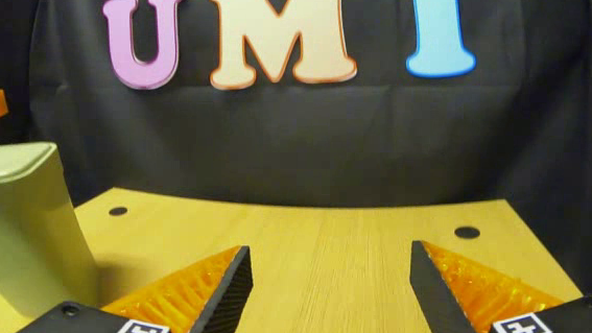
How far from the camera would you say the spot at pixel (183, 255) is?
Answer: 629 millimetres.
Pick the nearer of the light wooden desk at pixel (331, 304) and the spot at pixel (134, 42).
Answer: The light wooden desk at pixel (331, 304).
Please determine how far apart the light wooden desk at pixel (331, 304) and the spot at pixel (467, 189) are.
Answer: 482 millimetres.
Please verify whether the lens is less than 2000 millimetres from the spot at pixel (346, 128). Write 1 for yes and 0 for no.
Answer: 1
So how far away from us is the spot at pixel (517, 252) in this picture?
Answer: 544 millimetres.
